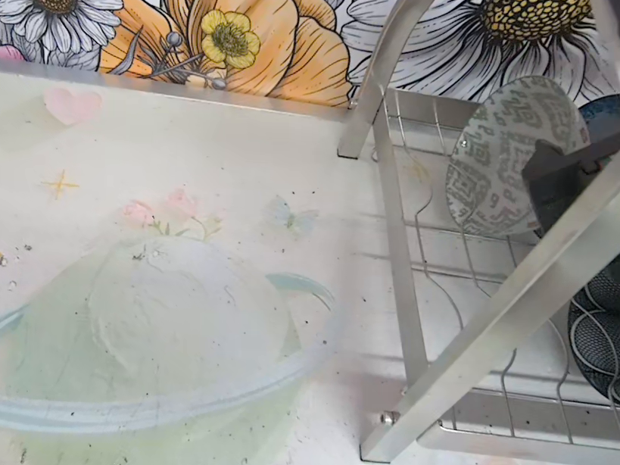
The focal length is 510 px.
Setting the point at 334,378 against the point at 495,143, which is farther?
the point at 495,143

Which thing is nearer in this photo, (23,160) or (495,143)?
(23,160)

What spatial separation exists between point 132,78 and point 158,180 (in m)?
0.158

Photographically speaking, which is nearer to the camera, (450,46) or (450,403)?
(450,403)

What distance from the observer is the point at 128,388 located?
12.68 inches

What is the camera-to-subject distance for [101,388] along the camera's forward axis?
1.042ft

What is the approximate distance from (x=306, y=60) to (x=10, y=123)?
0.944ft

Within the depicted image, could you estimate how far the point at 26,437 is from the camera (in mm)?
290

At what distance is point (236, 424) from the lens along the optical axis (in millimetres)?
327

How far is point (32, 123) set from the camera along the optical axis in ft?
1.422

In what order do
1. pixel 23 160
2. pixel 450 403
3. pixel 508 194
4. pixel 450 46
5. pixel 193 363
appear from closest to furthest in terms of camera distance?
pixel 450 403, pixel 193 363, pixel 23 160, pixel 508 194, pixel 450 46

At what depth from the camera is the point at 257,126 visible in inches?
19.60

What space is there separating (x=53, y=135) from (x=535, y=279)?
40.2 centimetres

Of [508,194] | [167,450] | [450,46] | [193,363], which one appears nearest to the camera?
[167,450]

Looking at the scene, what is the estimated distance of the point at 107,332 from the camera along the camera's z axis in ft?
1.119

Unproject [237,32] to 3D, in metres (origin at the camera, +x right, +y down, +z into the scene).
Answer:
(-0.074, -0.183, 0.498)

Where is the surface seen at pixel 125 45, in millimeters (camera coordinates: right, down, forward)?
(-189, -177, 502)

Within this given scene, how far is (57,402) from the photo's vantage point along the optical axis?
30.6cm

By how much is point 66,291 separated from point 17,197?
0.315 feet

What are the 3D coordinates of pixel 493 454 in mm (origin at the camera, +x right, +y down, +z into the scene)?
(117, 135, 344)

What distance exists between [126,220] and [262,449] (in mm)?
198

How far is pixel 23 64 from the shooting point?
1.647 feet

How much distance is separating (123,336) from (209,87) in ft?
0.965
